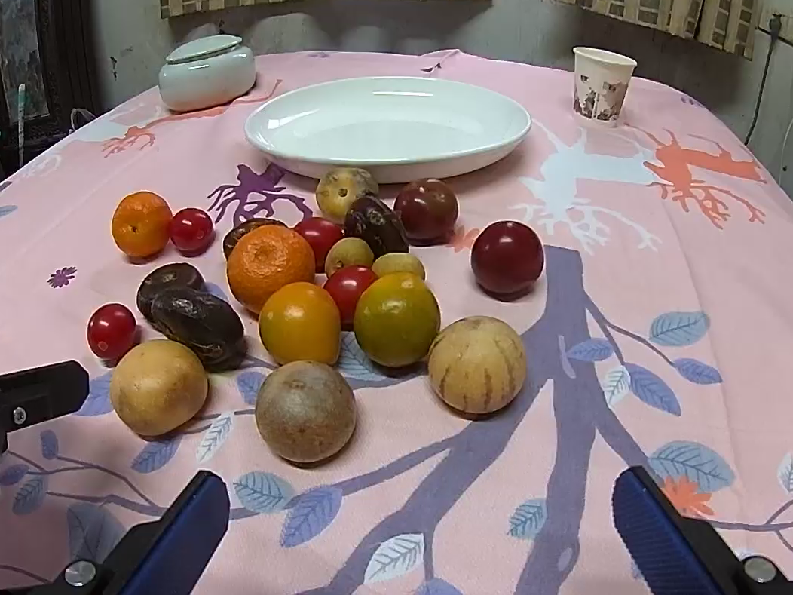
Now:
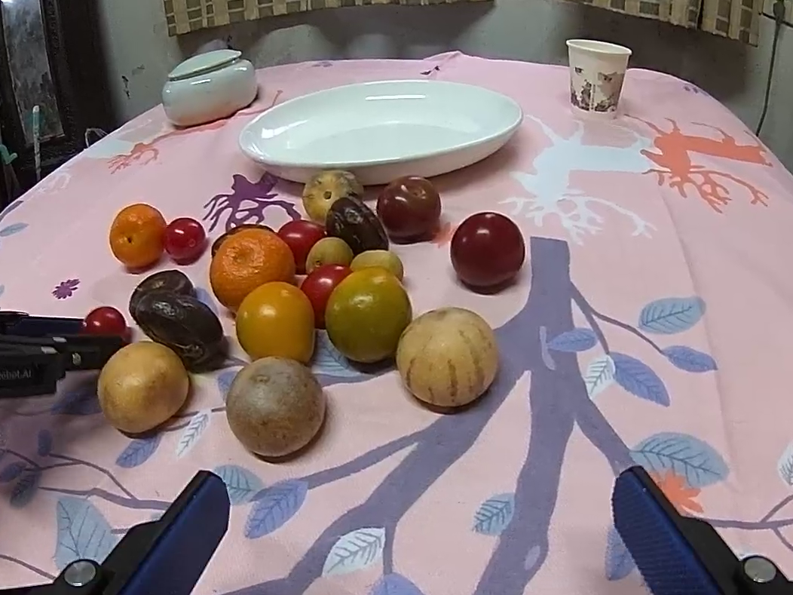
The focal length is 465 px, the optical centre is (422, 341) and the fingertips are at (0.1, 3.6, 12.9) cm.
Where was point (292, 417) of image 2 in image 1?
[330, 424]
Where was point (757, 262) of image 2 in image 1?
[755, 279]
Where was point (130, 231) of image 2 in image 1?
[135, 220]
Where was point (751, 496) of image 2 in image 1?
[755, 501]
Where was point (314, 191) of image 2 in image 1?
[329, 188]
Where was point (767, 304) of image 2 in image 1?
[766, 320]
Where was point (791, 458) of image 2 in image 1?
[789, 466]
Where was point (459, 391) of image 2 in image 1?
[492, 400]
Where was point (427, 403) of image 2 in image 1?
[457, 409]
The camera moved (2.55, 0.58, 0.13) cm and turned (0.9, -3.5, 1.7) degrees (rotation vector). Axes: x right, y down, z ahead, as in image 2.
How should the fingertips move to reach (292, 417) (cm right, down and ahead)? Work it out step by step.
Same point in image 1: (330, 424)
Lens distortion: small
With the camera's turn undone = (330, 424) rotated by (-0.9, 3.5, -1.7) degrees = (362, 433)
Disparity in x = 362 − 292 = 70 px
Pixels from centre = 362 − 422 = -60 px
Depth = (focal length × move right − pixels from centre × move ahead) / disparity = (465 × 2.55 − (-60) × 0.13) / 70 = (1185.75 − (-7.8)) / 70 = 1193.55 / 70 = 17.1 cm
Right of the camera ≈ -4.9 cm
Down from the camera ≈ 2.9 cm
From the fingertips = (right, down, depth) − fingertips = (-4.9, 2.9, 17.1) − (0.1, 3.6, 12.9) = (-5.0, -0.7, 4.2) cm
Between the fingers? no
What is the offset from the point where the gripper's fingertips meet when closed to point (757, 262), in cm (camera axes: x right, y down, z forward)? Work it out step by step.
Same point in image 1: (755, 279)
Lens distortion: too large to triangulate
Depth by eye ≈ 24.3 cm
Right of the camera ≈ 21.9 cm
Down from the camera ≈ -5.1 cm
From the fingertips = (right, down, depth) − fingertips = (21.9, -5.1, 24.3) − (0.1, 3.6, 12.9) = (21.8, -8.7, 11.4) cm
Between the fingers? no
